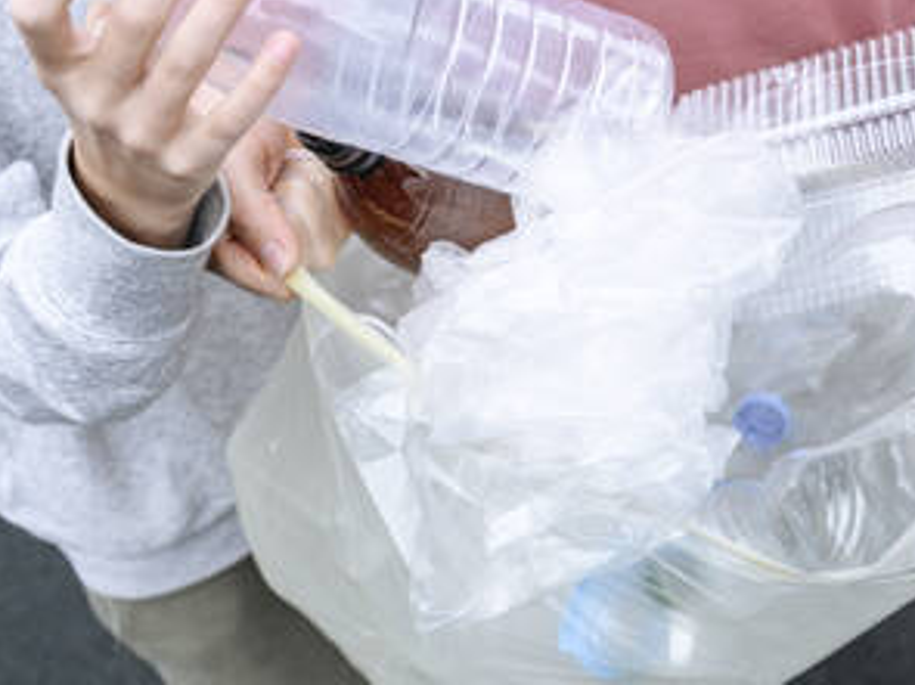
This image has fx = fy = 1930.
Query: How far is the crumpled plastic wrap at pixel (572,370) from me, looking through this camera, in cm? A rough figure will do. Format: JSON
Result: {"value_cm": 83}
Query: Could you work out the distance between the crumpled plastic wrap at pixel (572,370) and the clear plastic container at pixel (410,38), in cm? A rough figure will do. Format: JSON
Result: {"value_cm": 20}
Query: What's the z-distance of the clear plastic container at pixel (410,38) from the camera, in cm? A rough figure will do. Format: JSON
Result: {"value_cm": 93}
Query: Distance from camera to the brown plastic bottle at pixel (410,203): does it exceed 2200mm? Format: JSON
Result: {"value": false}
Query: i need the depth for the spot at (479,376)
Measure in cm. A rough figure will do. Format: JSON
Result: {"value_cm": 83}
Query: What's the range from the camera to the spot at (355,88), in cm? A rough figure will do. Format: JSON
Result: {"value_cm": 91}
